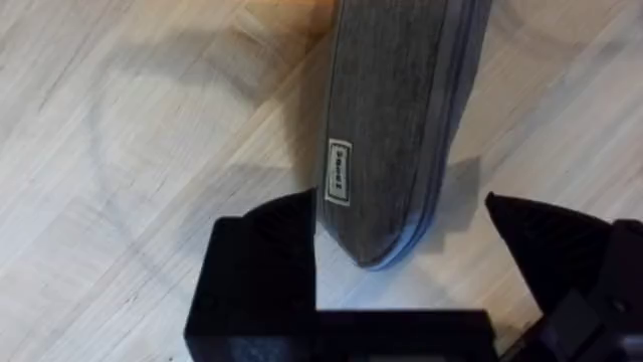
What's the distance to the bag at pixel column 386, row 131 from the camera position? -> The bag at pixel column 386, row 131 sits about 17.5 centimeters away.
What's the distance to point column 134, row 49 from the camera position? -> Point column 134, row 49 sits about 21.9 centimeters away.
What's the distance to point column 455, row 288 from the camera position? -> Point column 455, row 288 sits about 29.4 centimeters away.
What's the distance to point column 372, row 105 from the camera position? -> Point column 372, row 105 sits about 18.4 centimeters away.
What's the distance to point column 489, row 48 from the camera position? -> Point column 489, row 48 sits about 25.2 centimeters away.
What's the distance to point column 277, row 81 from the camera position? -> Point column 277, row 81 sits about 23.5 centimeters away.
